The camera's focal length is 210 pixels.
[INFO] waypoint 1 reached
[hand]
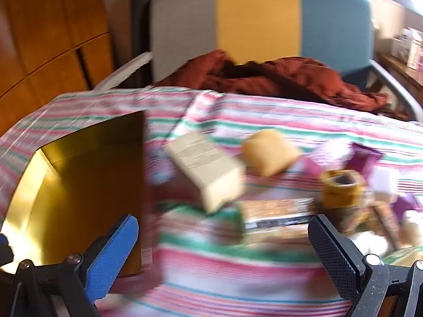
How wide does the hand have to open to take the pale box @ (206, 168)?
~5.4 cm
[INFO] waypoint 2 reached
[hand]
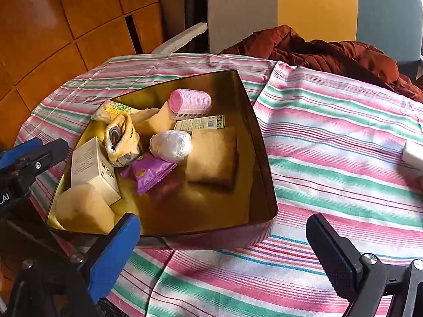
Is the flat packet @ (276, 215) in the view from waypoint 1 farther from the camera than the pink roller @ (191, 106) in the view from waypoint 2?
no
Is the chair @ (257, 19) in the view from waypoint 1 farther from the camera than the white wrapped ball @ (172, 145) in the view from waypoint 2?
yes
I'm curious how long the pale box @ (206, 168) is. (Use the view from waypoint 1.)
~10.6 cm
